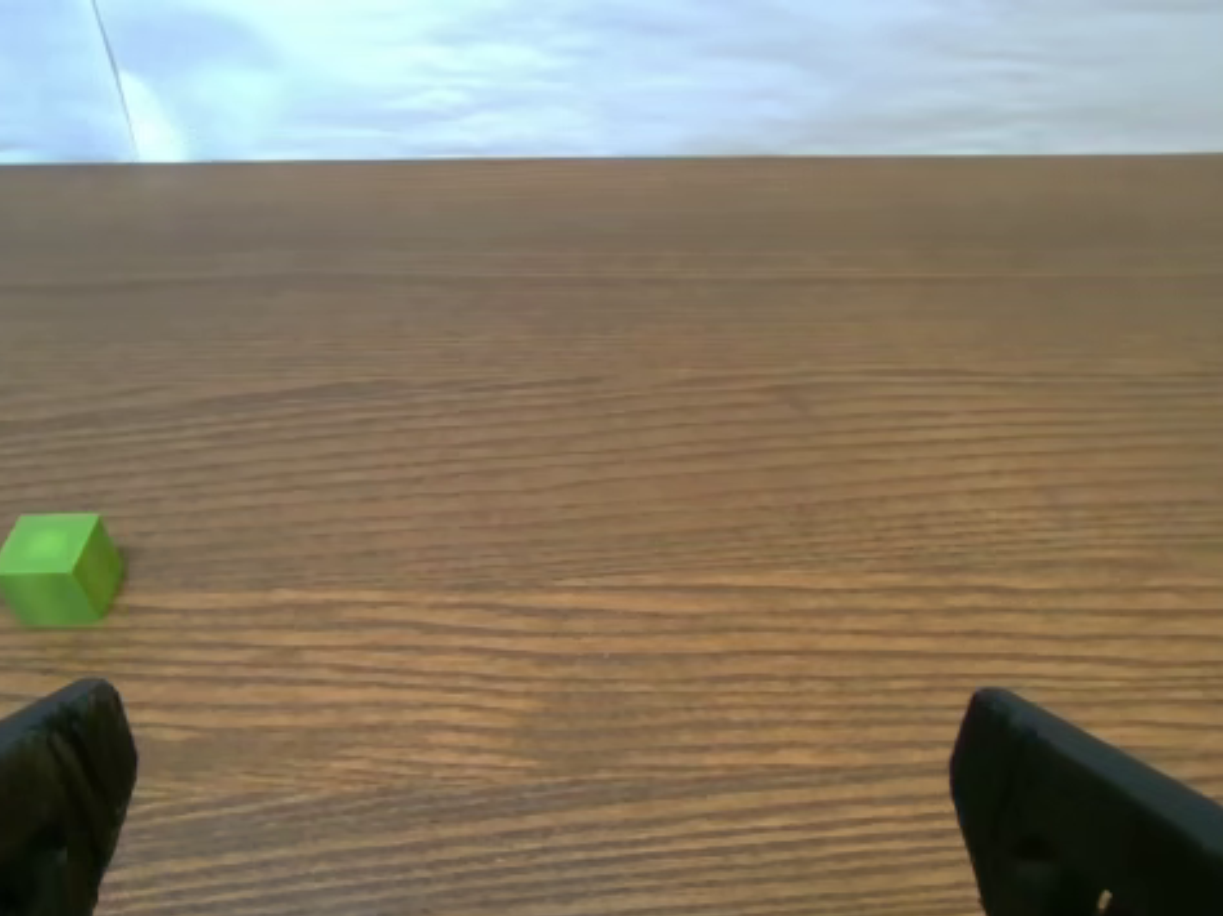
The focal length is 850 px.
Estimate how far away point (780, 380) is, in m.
0.385
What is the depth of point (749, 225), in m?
0.506
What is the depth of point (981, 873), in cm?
9.3
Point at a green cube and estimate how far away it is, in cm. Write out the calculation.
Position in the image: (58, 568)
Opposite edges: (55, 514), (55, 625)
Apparent size = 625 - 514 = 111 px
Actual size ~ 3.7 cm
Depth = focal length * actual size / apparent size = 850 * 3.7 / 111 = 28.3 cm
